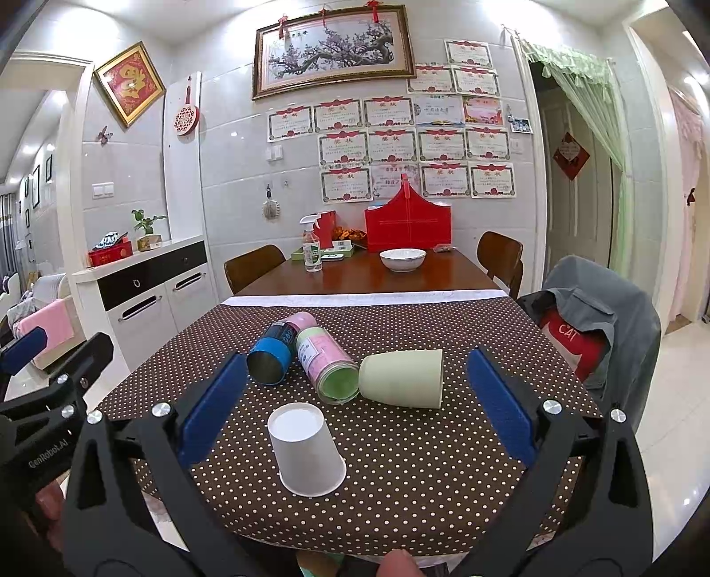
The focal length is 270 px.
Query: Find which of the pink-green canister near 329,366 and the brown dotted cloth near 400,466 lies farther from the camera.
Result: the pink-green canister
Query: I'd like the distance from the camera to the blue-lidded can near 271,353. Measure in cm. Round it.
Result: around 39 centimeters
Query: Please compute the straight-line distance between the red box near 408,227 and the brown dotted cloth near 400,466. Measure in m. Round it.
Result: around 1.15 meters
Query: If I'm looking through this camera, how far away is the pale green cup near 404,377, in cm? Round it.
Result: around 31 centimeters
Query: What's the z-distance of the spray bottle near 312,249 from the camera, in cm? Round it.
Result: around 105 centimeters
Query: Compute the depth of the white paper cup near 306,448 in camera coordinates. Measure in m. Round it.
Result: around 0.20 meters
